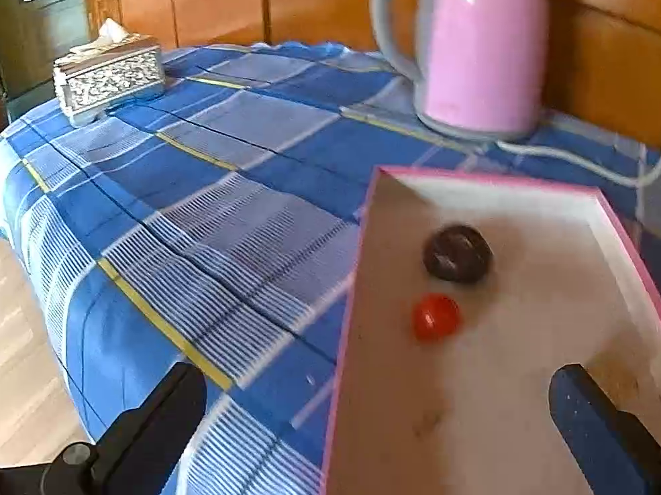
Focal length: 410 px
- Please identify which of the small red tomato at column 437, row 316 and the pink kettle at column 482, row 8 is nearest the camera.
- The small red tomato
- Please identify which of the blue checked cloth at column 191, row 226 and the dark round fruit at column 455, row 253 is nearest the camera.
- The dark round fruit
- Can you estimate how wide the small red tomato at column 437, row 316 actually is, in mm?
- 26 mm
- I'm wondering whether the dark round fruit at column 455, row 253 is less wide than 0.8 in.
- No
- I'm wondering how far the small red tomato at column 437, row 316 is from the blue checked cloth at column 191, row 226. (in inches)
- 8.0 in
